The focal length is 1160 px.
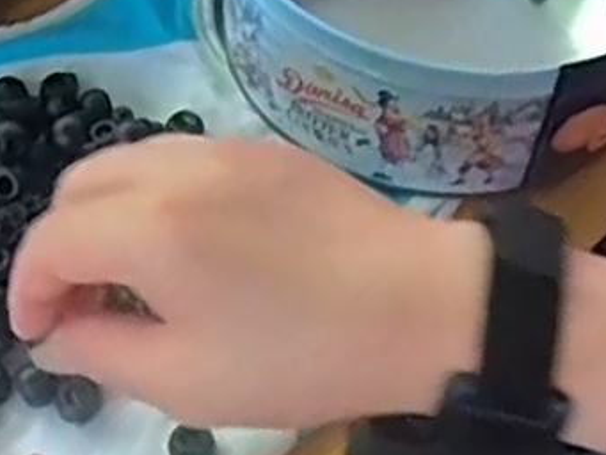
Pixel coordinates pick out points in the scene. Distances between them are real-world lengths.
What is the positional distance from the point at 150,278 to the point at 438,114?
0.481 feet

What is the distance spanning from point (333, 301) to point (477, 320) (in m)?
0.039

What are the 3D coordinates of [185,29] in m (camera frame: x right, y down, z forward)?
(-0.052, -0.087, 0.505)

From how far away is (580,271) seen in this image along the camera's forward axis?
0.326 m

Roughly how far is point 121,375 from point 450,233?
0.339ft

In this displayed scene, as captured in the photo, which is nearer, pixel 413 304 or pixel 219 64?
pixel 413 304

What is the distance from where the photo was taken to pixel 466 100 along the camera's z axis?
1.365 ft

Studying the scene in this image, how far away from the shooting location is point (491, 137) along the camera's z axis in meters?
0.434

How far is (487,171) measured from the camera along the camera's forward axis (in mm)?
452

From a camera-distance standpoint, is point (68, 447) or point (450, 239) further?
point (68, 447)

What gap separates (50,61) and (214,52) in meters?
0.070

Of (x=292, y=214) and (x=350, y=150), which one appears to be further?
(x=350, y=150)

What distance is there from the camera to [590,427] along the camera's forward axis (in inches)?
12.59

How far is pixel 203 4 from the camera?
511 mm

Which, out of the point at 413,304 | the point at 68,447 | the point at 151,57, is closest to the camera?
the point at 413,304

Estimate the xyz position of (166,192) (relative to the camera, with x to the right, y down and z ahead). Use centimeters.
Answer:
(-3.7, -0.9, 31.7)

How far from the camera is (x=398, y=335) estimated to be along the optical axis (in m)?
0.315

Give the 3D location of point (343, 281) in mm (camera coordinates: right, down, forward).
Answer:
(11, 14, 314)

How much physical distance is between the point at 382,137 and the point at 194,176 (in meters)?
0.137

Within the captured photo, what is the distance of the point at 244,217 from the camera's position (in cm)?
31.4

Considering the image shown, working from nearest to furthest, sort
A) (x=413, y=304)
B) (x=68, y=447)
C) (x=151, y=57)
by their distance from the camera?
(x=413, y=304) < (x=68, y=447) < (x=151, y=57)

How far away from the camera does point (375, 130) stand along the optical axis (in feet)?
1.441

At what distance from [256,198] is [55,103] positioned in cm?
18.2
